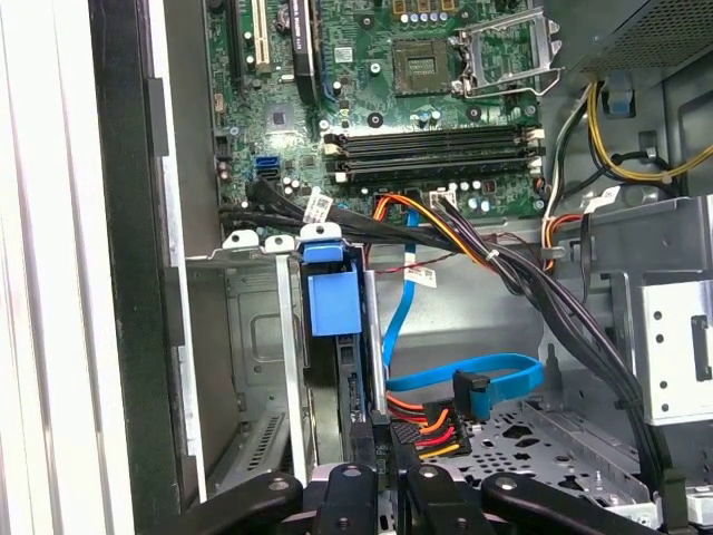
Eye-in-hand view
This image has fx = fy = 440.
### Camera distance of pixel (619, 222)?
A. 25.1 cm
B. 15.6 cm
A.

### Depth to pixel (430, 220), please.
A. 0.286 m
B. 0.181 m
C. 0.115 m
A.

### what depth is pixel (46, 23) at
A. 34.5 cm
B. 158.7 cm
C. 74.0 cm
A.

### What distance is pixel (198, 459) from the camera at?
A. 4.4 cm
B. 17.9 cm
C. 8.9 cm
B.

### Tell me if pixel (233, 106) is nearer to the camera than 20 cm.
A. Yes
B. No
B.

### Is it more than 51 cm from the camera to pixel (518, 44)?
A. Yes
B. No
B.

